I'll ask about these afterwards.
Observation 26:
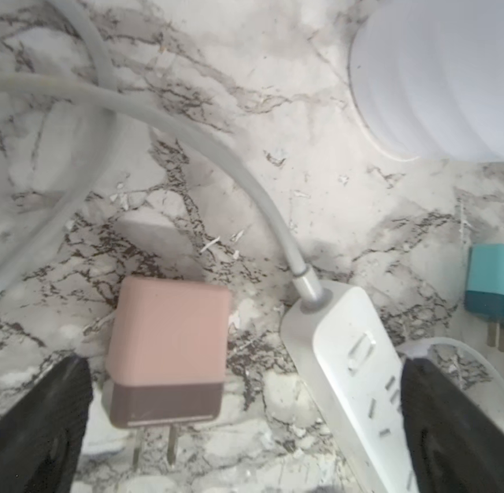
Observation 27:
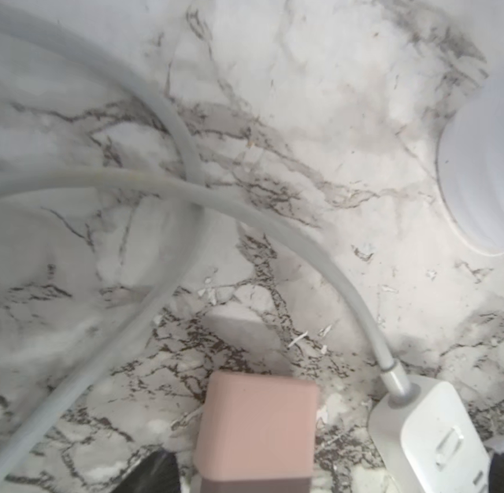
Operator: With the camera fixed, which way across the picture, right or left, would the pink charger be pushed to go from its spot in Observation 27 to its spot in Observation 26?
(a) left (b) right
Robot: (a)
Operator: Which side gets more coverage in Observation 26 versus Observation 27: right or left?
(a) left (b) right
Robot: (b)
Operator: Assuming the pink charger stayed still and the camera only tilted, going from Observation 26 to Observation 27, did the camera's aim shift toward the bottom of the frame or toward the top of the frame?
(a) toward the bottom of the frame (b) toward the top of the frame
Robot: (b)
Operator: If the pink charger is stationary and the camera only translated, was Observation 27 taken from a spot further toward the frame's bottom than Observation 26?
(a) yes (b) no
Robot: (b)
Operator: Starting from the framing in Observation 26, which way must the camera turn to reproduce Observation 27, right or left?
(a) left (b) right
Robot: (a)
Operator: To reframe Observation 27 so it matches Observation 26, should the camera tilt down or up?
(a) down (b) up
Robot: (a)
